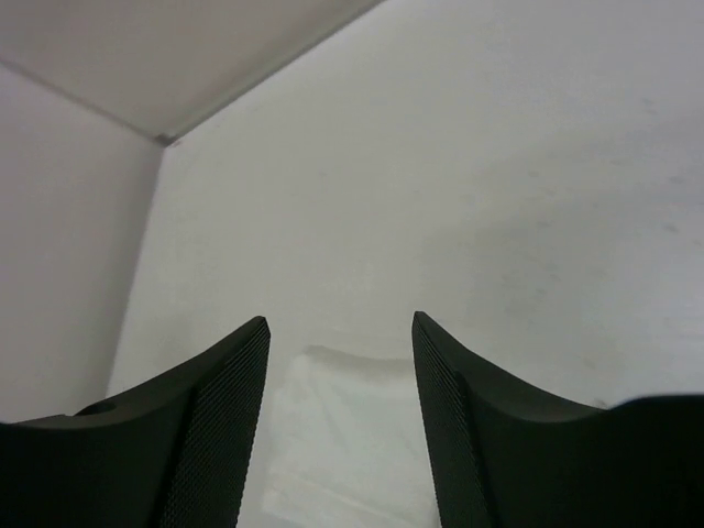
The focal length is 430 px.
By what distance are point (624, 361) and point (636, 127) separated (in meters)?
0.147

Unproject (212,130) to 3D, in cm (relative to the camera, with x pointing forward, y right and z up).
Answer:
(71.0, -23.2, 22.7)

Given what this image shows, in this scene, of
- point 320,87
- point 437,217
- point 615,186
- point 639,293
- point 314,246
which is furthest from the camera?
point 320,87

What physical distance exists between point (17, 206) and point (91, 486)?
0.843 m

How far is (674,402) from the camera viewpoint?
3.3 centimetres

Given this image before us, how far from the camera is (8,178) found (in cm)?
70.0

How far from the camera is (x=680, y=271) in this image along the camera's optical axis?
23.5 centimetres

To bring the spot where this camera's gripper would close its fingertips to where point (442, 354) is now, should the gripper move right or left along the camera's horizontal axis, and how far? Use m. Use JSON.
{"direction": "right", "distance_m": 0.027}

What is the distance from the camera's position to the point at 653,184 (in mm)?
255

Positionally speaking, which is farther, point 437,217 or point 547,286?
point 437,217

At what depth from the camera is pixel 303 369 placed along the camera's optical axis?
0.409 metres

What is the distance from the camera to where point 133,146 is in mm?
867

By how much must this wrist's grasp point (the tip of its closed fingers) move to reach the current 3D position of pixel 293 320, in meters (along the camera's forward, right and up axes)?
(0.289, -0.056, -0.034)

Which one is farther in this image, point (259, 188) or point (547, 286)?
point (259, 188)

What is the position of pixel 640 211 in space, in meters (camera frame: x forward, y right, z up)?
(0.256, 0.172, 0.034)

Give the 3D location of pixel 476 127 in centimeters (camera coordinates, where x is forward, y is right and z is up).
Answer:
(35.4, 10.1, 11.6)

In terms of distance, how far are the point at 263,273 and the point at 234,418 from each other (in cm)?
39.5

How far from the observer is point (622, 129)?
0.905ft

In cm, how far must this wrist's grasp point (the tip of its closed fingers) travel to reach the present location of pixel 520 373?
17.6

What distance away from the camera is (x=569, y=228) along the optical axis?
0.923 feet

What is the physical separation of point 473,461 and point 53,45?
84.7 cm

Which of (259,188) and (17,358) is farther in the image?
(17,358)

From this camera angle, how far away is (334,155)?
18.44 inches

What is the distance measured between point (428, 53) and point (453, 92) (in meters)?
0.067

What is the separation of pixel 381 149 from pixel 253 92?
1.054 ft

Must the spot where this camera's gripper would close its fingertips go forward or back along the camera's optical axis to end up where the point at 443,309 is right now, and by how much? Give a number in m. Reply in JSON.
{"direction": "forward", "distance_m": 0.177}

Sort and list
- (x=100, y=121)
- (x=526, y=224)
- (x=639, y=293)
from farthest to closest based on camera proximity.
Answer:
1. (x=100, y=121)
2. (x=526, y=224)
3. (x=639, y=293)
